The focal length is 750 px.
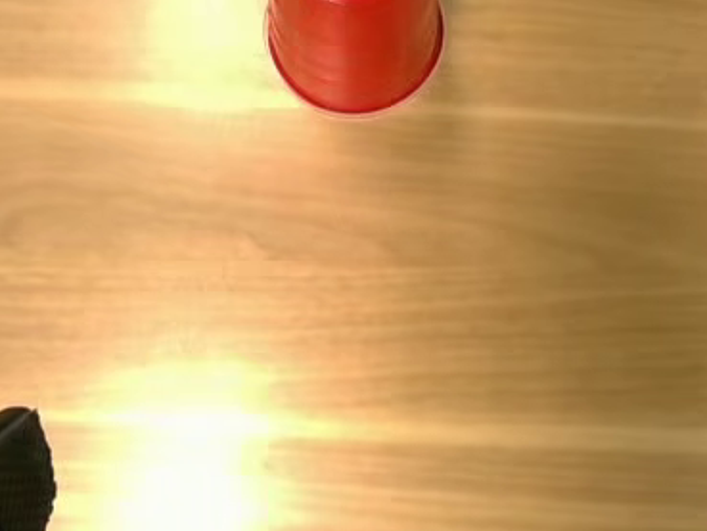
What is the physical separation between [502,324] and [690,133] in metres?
0.144

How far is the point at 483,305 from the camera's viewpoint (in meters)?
0.378

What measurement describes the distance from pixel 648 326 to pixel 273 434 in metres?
0.195

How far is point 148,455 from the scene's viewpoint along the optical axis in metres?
0.375

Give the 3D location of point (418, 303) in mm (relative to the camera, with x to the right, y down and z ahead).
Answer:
(33, 19, 379)

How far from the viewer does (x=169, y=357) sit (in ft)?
1.241

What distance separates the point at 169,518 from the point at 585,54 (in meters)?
0.314

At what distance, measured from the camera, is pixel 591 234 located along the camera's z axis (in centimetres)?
38.1

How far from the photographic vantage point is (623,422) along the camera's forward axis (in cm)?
37.4

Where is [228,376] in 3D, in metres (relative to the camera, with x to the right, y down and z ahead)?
(-0.060, 0.054, 0.377)

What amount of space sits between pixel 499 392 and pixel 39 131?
0.267 meters

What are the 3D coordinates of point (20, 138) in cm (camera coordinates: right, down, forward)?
(-17.0, -6.5, 38.7)

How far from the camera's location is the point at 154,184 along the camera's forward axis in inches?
15.13

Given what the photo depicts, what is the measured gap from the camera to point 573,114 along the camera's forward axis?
385mm

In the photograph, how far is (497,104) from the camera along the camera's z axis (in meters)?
0.386

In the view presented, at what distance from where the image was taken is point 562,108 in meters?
0.385

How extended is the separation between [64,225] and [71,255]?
0.053 ft

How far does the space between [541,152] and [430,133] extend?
0.059 m
